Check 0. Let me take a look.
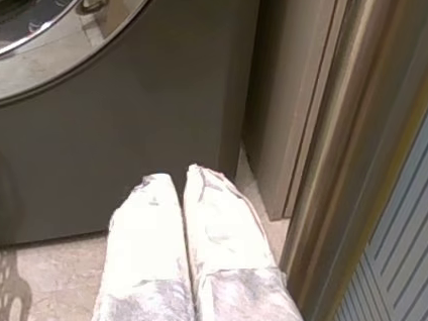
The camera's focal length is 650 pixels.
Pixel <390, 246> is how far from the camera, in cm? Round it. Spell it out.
forty centimetres
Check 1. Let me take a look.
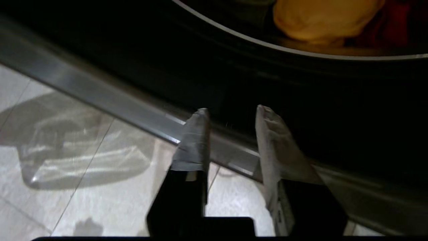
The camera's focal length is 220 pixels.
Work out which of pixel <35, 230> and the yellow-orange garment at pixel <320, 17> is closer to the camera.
the yellow-orange garment at pixel <320, 17>
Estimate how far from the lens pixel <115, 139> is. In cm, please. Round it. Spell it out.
sixty-one centimetres
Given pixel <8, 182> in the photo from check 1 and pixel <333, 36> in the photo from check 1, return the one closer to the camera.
pixel <333, 36> in the photo from check 1
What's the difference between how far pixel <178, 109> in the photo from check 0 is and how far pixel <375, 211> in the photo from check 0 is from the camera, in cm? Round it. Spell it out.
thirty-eight centimetres
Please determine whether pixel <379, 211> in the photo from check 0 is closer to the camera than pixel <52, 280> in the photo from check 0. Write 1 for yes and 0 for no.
1
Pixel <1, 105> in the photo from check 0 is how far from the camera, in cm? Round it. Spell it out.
seventy centimetres
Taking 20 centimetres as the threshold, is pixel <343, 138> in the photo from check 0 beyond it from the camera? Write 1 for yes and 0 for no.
1
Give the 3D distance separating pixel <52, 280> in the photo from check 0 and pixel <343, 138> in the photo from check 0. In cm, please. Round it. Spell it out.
sixty-two centimetres
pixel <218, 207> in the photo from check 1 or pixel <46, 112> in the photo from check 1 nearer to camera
pixel <218, 207> in the photo from check 1
